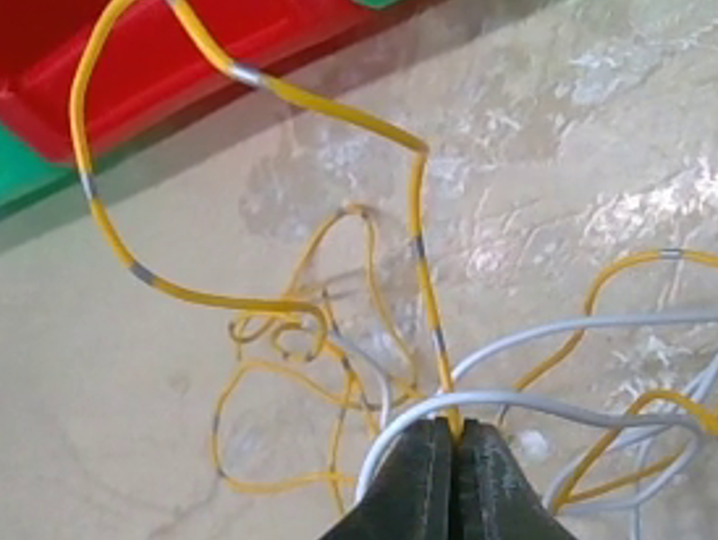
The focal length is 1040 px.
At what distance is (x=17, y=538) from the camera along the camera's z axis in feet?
1.243

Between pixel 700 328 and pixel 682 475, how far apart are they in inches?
1.20

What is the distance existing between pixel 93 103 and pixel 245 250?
55mm

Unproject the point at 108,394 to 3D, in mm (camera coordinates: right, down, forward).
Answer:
(-80, 40, 340)

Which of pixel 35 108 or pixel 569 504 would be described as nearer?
pixel 569 504

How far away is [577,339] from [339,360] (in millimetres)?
72

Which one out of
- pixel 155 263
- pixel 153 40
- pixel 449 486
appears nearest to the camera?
pixel 449 486

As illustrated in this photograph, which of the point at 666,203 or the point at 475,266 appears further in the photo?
the point at 475,266

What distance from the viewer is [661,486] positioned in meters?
0.207

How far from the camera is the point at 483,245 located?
23.8 centimetres

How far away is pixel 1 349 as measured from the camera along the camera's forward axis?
0.384 metres

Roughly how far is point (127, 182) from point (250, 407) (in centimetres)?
8.6

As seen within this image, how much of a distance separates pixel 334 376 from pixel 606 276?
0.085 metres

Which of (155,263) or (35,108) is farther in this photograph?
(155,263)

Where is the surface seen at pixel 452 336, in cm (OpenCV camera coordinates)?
(2.2, 1.6, 24.4)

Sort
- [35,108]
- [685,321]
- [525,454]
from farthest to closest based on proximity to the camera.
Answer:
[35,108] → [525,454] → [685,321]

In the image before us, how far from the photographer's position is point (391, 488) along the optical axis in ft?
0.372

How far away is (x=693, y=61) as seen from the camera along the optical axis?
202mm

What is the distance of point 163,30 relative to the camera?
25.2cm

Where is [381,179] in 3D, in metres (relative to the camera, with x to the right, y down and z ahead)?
(0.006, -0.022, 0.260)

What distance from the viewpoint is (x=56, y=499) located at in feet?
1.185

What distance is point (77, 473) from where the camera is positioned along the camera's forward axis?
1.155 feet

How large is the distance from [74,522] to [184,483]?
0.206 feet
